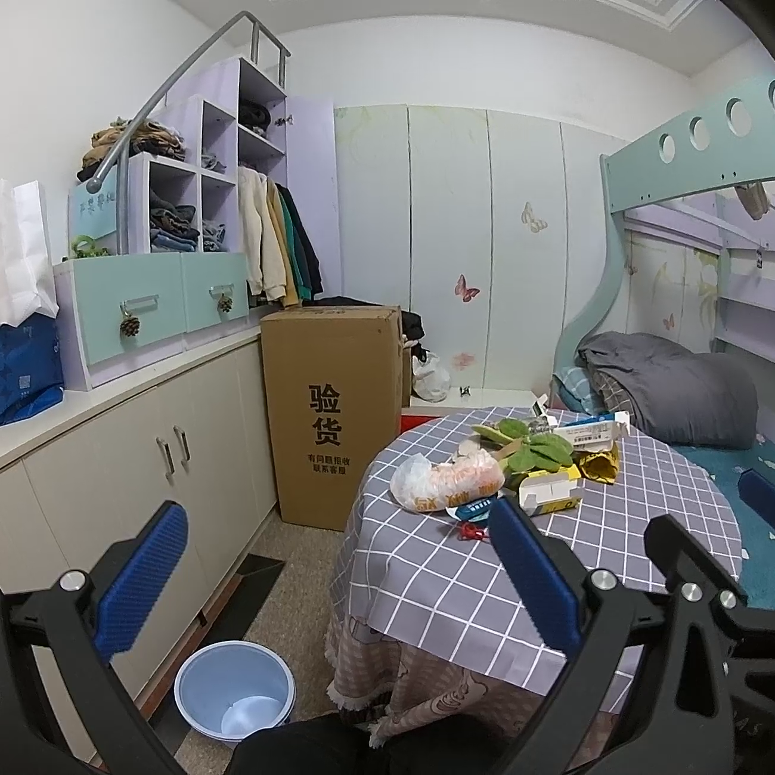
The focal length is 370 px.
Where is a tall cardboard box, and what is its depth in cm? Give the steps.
Location: (334, 412)
Edge pixels: (269, 419), (399, 414)
Span in the image = √((399 - 269)² + (419 - 414)²) = 130 px
Actual span ≈ 46.3 cm
Distance from the camera = focal length × actual span / span in the image = 370 × 46.3 / 130 = 131.8 cm
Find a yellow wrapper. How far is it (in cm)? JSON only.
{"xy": [602, 462], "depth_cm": 41.5}
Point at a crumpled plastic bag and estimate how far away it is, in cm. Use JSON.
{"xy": [444, 480], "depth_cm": 38.2}
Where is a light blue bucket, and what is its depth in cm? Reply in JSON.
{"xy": [235, 686], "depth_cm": 67.1}
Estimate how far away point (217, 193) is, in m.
1.189
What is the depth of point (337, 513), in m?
1.374
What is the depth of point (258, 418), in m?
1.281
